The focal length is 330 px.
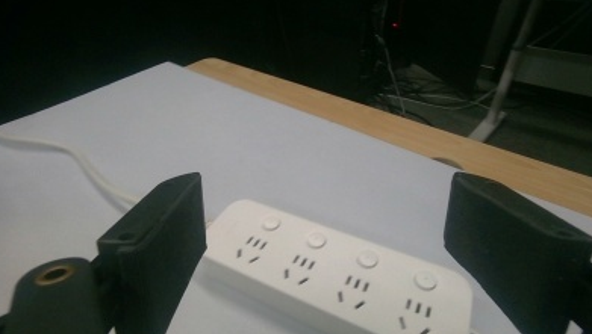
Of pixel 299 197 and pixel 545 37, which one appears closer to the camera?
pixel 299 197

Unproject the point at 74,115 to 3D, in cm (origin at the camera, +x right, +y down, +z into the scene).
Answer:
(-34.1, -7.9, 49.9)

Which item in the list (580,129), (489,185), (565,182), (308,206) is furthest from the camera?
(580,129)

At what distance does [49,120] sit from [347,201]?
18.38 inches

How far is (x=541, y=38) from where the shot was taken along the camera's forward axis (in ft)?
4.506

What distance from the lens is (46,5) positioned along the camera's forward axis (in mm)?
734

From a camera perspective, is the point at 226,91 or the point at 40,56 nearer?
the point at 226,91

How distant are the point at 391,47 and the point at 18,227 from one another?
7.053 ft

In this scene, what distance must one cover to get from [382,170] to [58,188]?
36.8cm

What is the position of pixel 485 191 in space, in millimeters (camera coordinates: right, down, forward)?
(49, 6, 85)

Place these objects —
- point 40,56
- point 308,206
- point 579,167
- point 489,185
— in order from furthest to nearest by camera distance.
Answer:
point 579,167, point 40,56, point 308,206, point 489,185

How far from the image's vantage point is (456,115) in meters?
1.766

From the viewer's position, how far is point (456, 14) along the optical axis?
1.645 m

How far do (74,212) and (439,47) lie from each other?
6.255ft

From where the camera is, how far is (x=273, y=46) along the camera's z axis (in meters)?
1.668

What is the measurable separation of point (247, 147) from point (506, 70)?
1375 mm

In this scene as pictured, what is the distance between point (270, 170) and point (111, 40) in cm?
76.8

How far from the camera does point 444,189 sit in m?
0.342

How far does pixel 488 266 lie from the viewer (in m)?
0.083

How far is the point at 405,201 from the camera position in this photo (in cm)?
33.0

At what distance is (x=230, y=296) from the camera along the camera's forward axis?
10.11 inches

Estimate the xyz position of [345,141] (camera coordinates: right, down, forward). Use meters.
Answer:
(0.062, -0.032, 0.414)
